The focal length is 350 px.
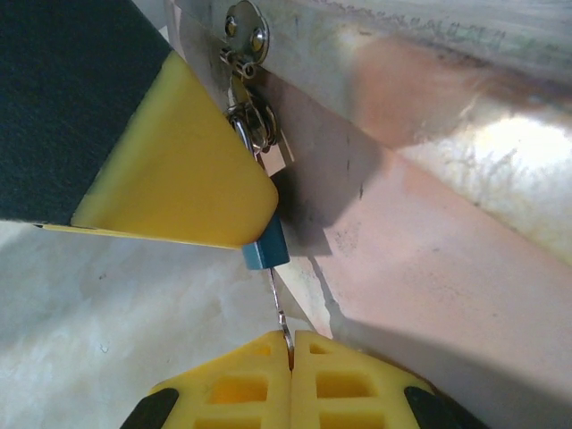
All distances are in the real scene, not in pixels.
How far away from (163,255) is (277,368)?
19.1cm

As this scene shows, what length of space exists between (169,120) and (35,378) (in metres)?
0.229

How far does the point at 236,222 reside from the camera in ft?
0.252

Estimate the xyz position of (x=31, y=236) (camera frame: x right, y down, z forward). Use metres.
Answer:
(-0.223, 0.016, 0.305)

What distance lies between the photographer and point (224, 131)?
69 mm

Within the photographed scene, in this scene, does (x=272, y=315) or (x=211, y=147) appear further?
(x=272, y=315)

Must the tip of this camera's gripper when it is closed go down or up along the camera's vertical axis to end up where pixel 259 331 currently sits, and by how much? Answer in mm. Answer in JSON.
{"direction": "down", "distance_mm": 24}

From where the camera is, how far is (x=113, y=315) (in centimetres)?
22.2

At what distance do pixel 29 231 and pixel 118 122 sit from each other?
324 millimetres

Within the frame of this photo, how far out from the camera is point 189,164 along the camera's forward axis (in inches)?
2.58

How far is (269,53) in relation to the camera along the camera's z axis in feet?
0.242

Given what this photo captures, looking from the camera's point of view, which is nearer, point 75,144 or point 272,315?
point 75,144

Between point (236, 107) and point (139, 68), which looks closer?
point (139, 68)

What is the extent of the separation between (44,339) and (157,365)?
0.315ft

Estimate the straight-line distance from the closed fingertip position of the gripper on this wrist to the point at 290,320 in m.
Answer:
0.092

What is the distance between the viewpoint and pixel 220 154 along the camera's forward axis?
0.228ft

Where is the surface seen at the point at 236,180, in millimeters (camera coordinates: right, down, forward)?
(-10, -8, 74)

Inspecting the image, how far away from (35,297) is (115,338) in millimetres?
94

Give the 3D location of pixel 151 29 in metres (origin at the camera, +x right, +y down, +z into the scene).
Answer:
(-0.023, -0.032, 0.059)

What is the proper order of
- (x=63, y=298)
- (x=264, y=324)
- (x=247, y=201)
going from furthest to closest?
(x=63, y=298), (x=264, y=324), (x=247, y=201)

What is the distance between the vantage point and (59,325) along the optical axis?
0.758 feet

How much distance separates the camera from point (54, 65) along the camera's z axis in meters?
0.055

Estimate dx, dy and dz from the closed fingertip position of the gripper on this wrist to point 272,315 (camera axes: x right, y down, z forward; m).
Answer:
(-0.008, 0.017, 0.095)

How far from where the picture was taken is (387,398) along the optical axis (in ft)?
0.198

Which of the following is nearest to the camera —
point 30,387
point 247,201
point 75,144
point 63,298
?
point 75,144

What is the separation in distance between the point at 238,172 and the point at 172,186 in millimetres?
15

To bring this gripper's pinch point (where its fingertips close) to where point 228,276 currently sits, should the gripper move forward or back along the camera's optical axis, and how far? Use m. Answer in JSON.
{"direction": "forward", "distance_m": 0.121}
